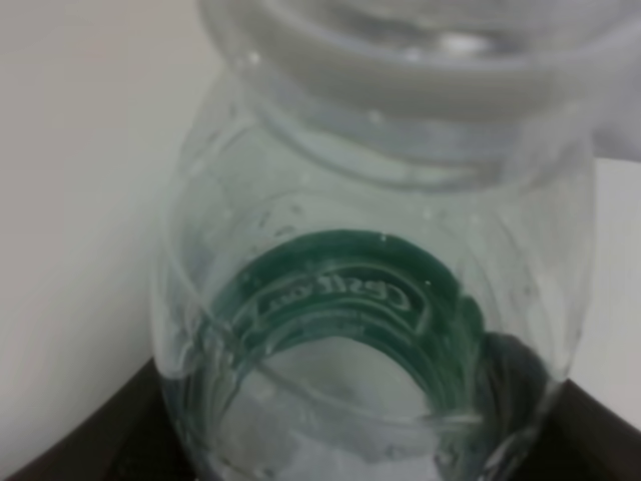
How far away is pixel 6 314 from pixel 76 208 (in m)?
0.060

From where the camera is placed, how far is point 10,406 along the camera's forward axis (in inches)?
8.95

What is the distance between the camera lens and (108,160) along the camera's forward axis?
0.314m

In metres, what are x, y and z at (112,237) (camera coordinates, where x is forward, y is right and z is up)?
(0.280, -0.096, 0.001)

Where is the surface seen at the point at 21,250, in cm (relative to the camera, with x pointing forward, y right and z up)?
(27.4, -13.4, -0.4)

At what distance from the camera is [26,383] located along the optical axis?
0.767 ft

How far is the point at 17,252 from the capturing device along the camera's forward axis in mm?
273

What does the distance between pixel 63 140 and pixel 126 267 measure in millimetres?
94

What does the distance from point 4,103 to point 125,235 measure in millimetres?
120

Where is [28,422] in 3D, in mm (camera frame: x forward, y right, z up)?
(224, -107, -66)

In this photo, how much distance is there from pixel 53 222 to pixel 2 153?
0.187 feet

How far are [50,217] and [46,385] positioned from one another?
0.087m

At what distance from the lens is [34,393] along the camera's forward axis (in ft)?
0.759

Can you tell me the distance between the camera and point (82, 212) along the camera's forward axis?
28.9cm

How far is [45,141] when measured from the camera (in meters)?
0.319

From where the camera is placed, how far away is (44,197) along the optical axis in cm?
29.4

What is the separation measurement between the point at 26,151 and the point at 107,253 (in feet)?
0.273

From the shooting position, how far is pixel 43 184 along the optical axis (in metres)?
0.299
